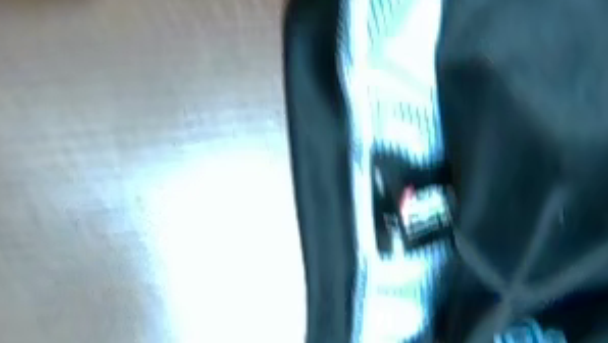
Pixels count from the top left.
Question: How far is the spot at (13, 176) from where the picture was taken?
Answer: That's 17.9 cm.

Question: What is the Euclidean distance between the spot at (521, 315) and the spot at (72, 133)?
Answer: The distance is about 14.4 cm.

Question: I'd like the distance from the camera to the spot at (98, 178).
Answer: 18.5 cm from the camera.

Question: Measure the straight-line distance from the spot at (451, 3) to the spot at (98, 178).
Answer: ~10.9 cm

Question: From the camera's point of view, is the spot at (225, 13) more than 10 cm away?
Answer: yep

